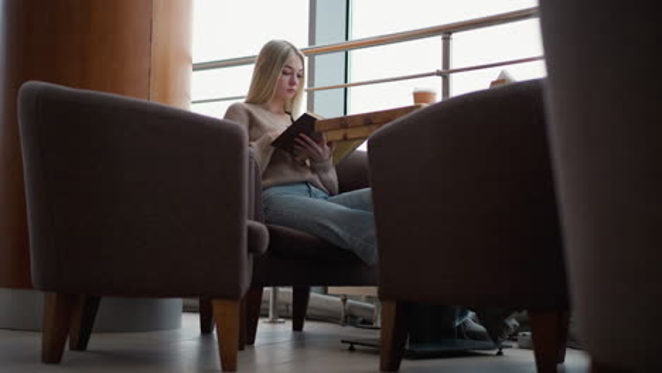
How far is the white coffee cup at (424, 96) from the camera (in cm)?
206.4
